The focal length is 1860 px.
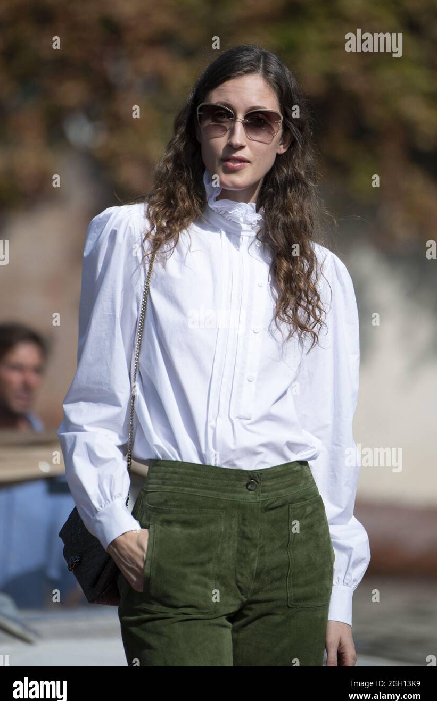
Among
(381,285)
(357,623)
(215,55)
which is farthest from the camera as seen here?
(381,285)

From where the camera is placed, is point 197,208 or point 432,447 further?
point 432,447

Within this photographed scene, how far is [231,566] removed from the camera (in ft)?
11.4

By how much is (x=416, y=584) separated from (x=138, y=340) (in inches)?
345

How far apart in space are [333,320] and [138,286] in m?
0.59

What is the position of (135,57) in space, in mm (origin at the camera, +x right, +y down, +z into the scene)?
(-512, -1820, 11556)

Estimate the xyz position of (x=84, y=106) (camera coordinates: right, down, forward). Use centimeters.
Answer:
(-84, -153, 1165)

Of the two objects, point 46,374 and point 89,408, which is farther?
point 46,374

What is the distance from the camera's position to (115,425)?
359 centimetres

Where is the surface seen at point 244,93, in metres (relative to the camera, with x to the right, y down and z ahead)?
(0.05, -0.53, 3.84)

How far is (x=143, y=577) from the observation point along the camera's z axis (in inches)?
133

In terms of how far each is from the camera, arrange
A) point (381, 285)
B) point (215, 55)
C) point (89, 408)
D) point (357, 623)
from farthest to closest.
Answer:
point (381, 285) → point (357, 623) → point (215, 55) → point (89, 408)

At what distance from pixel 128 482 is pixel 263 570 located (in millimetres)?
305

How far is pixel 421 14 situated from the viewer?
38.4 ft

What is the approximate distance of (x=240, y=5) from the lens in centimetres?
1145

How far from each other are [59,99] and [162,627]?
8457 millimetres

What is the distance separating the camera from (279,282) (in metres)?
3.88

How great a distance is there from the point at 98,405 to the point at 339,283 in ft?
2.67

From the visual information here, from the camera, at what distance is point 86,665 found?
7.21 meters

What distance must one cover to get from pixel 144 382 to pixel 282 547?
0.42m

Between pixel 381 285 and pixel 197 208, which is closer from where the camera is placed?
pixel 197 208

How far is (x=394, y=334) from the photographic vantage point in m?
12.8

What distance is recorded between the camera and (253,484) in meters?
3.53
